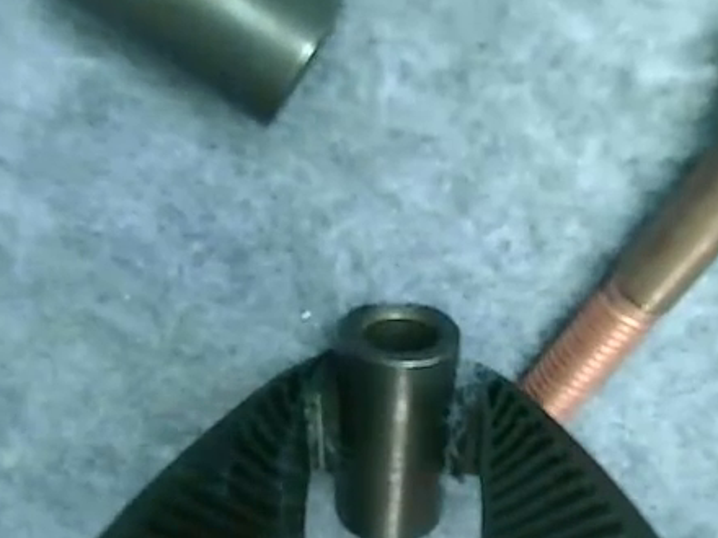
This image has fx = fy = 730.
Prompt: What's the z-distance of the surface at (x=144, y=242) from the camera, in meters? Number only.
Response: 0.102

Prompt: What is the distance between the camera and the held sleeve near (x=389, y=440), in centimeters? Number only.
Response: 10.5

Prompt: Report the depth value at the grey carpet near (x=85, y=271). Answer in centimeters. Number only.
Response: 10.6

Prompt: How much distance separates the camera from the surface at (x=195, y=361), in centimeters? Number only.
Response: 11.2

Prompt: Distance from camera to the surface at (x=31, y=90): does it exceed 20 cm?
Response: No

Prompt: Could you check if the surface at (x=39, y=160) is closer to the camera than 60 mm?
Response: No

